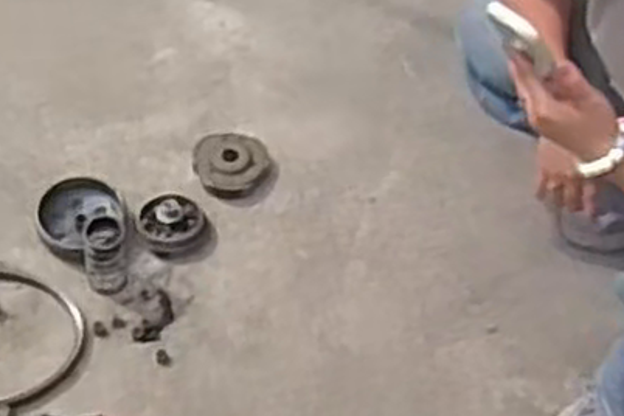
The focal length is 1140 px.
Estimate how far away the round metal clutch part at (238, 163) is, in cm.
166.4
